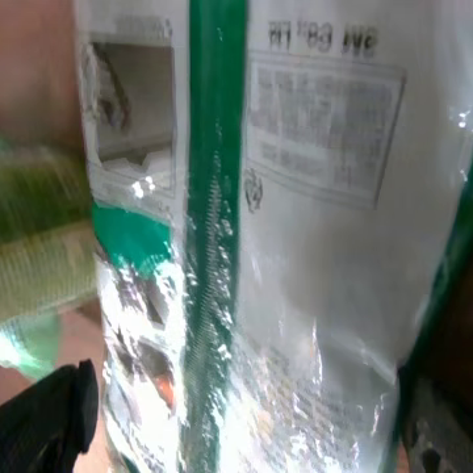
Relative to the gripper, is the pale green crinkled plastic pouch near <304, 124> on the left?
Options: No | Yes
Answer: No
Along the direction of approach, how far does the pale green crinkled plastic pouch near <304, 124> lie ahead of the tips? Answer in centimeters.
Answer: 1.4 cm.
